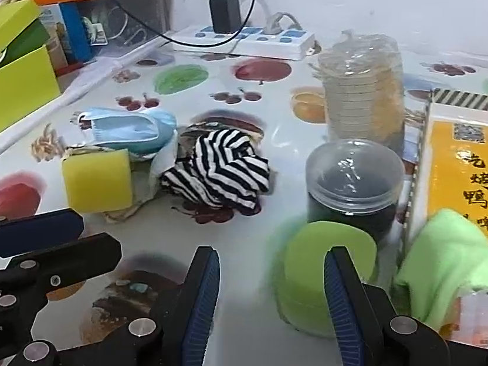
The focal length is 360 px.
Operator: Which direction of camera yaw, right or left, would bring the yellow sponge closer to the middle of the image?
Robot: left
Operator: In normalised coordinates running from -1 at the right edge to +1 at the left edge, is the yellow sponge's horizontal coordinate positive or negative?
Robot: positive
